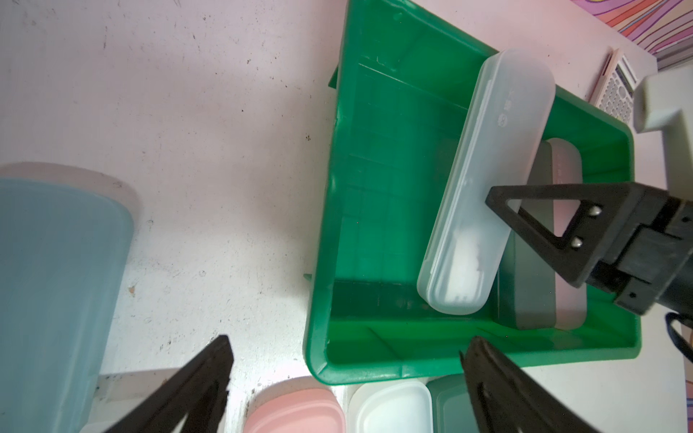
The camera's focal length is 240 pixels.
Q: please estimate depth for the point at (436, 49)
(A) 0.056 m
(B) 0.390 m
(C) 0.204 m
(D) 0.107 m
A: (C)
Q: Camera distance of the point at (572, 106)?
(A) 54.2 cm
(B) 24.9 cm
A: (B)
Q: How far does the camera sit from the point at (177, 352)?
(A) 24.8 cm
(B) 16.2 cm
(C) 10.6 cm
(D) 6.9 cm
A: (B)
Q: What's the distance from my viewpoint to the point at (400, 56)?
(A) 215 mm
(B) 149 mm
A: (A)
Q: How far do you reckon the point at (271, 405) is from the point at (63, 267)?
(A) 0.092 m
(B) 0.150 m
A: (B)
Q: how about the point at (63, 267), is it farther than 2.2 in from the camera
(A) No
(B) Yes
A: (B)
